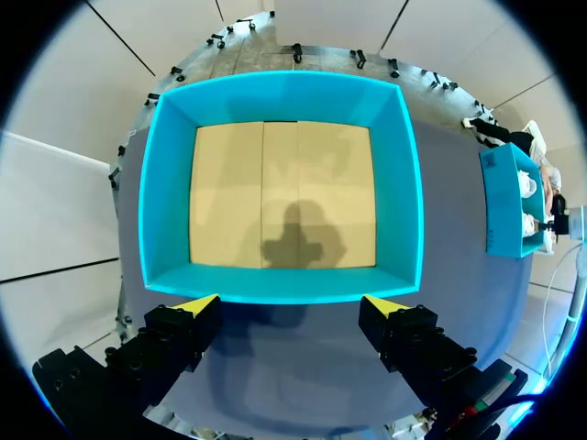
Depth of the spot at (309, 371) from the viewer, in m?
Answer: 0.344 m
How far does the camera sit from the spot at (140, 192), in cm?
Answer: 20.6 cm
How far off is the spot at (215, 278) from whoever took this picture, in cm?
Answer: 26.5 cm
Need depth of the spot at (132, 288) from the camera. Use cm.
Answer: 34.3 cm
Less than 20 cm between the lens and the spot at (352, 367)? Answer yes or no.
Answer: no
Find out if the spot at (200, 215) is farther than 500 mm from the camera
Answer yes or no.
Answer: no
